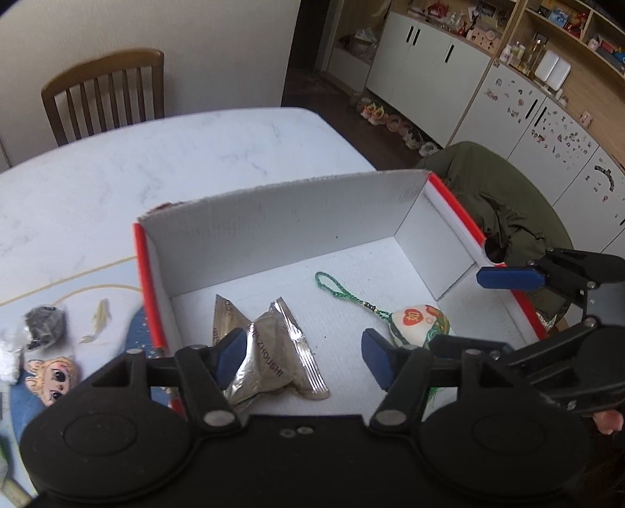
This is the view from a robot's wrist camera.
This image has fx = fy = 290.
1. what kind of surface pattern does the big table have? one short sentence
It has a pale marble-like pattern with faint grey veins.
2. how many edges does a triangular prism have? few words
nine edges
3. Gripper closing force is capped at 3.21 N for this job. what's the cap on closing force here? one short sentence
The closing force is capped at 3.21 N.
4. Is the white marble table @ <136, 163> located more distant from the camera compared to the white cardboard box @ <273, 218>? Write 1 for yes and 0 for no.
1
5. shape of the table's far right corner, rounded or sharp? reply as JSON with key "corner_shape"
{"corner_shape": "rounded"}
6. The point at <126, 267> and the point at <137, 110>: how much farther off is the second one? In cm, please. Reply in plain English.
Close to 55.3 centimetres.
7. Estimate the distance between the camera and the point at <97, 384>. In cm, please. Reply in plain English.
The camera is 6.5 centimetres from the point at <97, 384>.
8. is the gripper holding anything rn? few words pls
nothing clearly gripped
